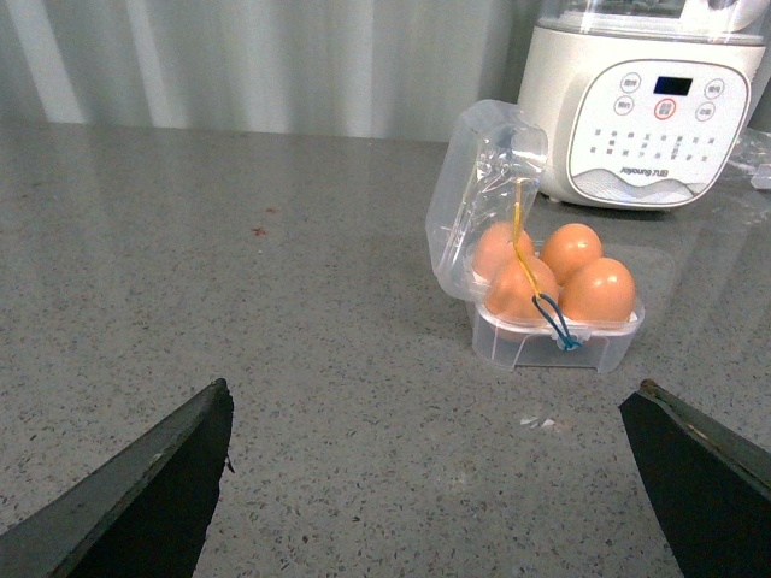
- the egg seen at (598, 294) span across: 4 cm.
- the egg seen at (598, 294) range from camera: 26 cm.
